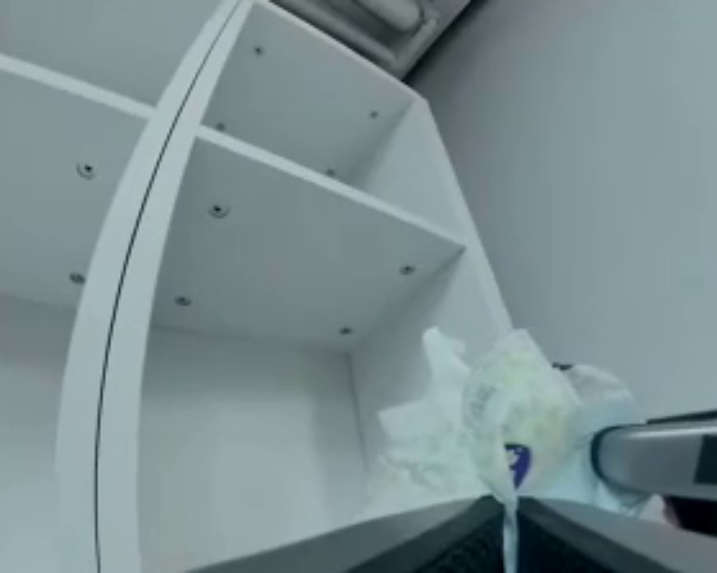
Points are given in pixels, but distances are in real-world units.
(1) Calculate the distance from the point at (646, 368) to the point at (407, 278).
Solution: 15.8 in.
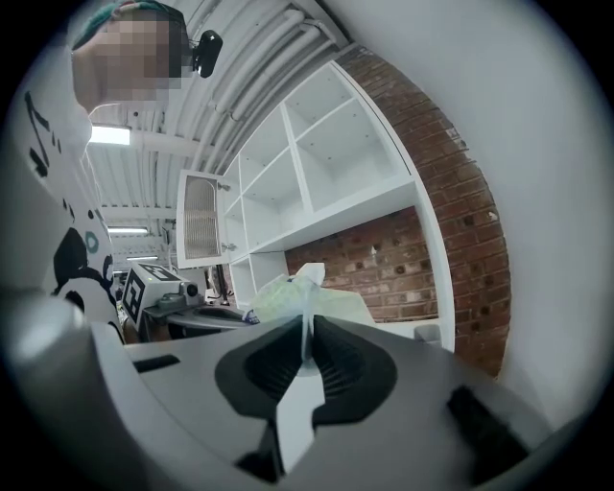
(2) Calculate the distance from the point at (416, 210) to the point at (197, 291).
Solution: 24.0 in.
